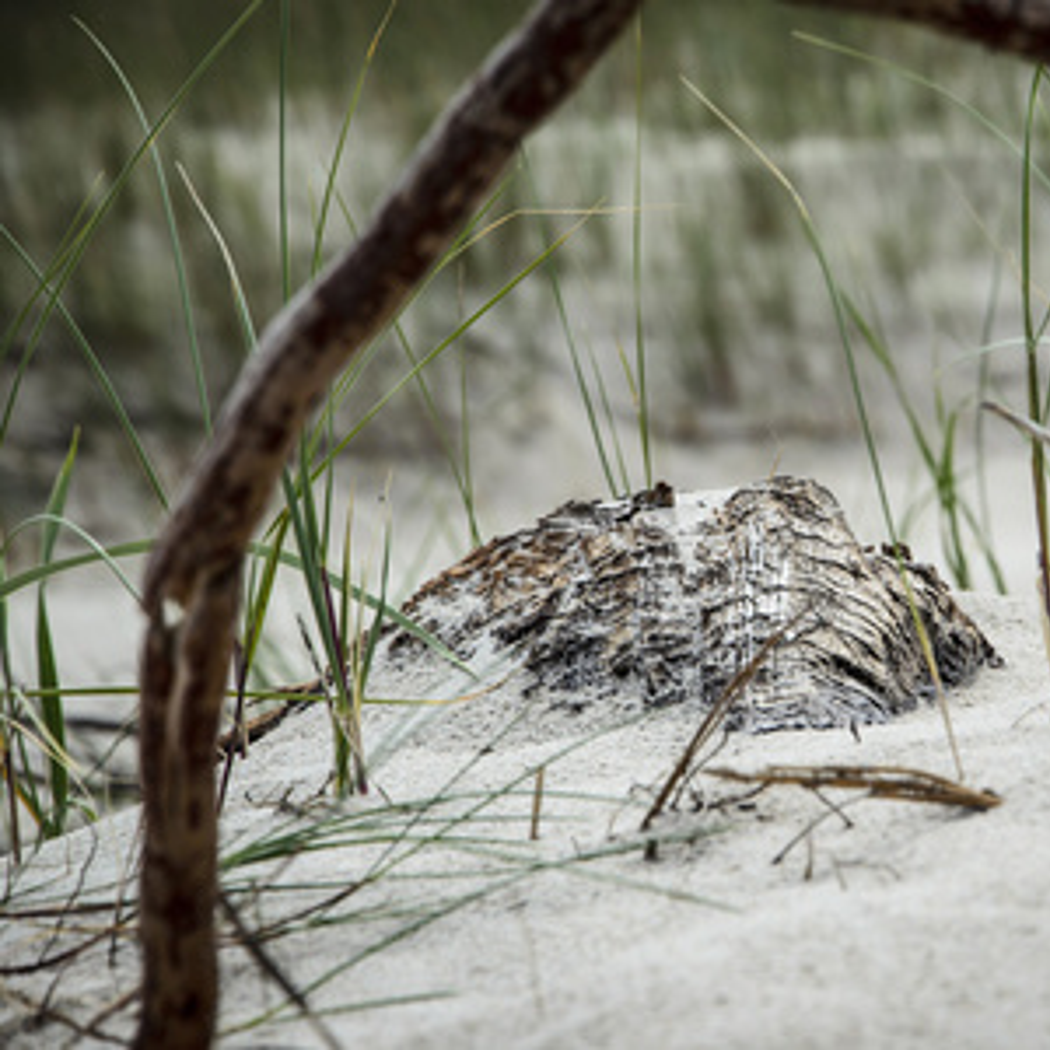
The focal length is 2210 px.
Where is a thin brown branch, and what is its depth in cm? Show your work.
Pixel: (869, 782)
Opposite edges: (708, 771), (999, 796)
Span in the image = √((999 − 708)² + (796 − 771)²) = 292 px
Real span ≈ 16.9 cm
Distance from the camera = focal length × real span ÷ span in the image = 2210 × 16.9 ÷ 292 = 127.9 cm
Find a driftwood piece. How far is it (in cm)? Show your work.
Pixel: (691, 610)
Opposite edges: (404, 610), (985, 638)
Span in the image = √((985 − 404)² + (638 − 610)²) = 582 px
Real span ≈ 43.7 cm
Distance from the camera = focal length × real span ÷ span in the image = 2210 × 43.7 ÷ 582 = 165.9 cm
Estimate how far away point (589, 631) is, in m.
1.65
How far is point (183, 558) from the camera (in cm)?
102.1
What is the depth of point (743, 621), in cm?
161.4
